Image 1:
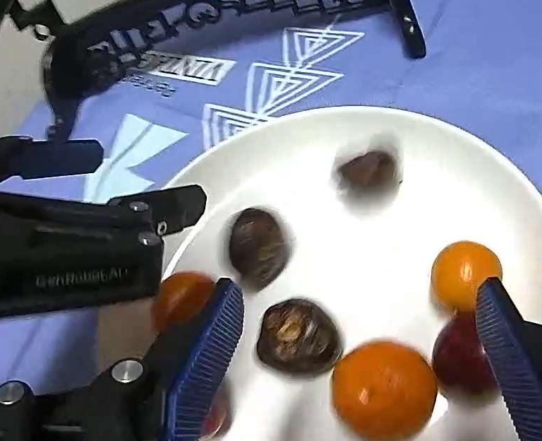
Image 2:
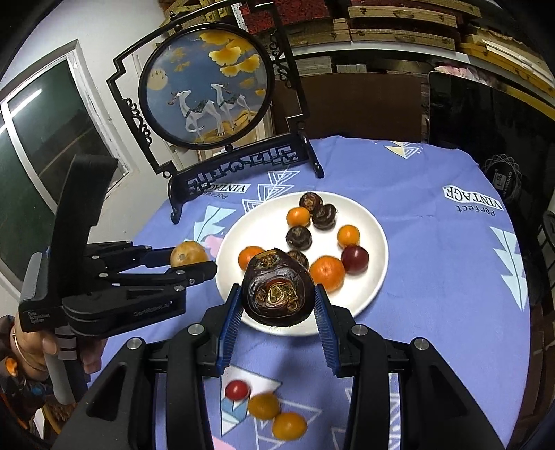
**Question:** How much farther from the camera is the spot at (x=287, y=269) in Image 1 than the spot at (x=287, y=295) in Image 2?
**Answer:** 14.3 centimetres.

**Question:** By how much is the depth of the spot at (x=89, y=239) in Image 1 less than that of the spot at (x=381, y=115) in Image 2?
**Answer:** 74.2 centimetres.

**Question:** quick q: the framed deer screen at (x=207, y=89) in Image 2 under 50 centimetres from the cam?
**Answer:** Yes.

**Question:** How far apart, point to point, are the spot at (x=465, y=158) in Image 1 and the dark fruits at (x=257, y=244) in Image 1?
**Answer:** 12.6 centimetres.

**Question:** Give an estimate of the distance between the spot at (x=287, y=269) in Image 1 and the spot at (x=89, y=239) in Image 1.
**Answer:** 14.9 centimetres.

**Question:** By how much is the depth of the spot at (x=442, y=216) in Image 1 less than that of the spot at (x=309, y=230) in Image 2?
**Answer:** 12.6 centimetres.

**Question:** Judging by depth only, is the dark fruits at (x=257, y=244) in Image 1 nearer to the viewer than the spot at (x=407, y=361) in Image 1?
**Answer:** No.

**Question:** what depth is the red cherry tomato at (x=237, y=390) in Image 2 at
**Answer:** 19.9 centimetres.

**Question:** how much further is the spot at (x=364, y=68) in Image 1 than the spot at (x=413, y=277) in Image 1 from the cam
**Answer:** 11.5 centimetres.

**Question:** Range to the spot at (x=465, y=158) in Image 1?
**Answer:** 22.6 centimetres.

